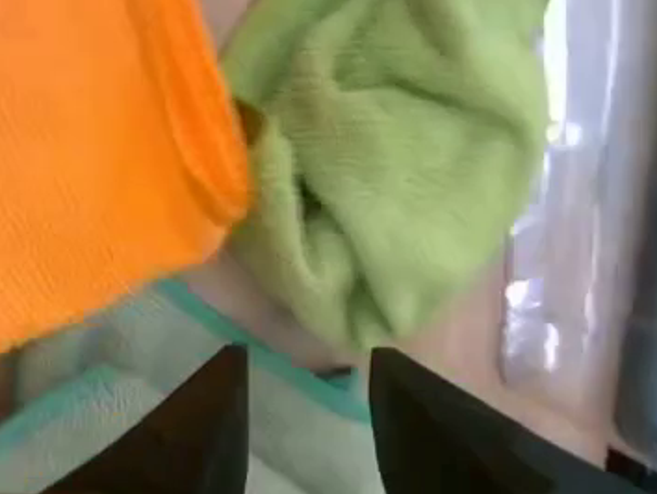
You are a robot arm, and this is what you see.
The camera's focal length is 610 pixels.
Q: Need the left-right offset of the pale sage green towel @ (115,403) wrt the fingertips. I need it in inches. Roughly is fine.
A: Left by 2 inches
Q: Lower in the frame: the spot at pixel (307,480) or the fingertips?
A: The spot at pixel (307,480)
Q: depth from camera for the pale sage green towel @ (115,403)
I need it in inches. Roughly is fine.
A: 6 inches
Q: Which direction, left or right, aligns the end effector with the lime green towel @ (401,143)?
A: Right
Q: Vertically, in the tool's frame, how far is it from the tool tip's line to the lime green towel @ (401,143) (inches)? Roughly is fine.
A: Up by 1 inch
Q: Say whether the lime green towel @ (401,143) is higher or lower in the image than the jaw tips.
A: Higher
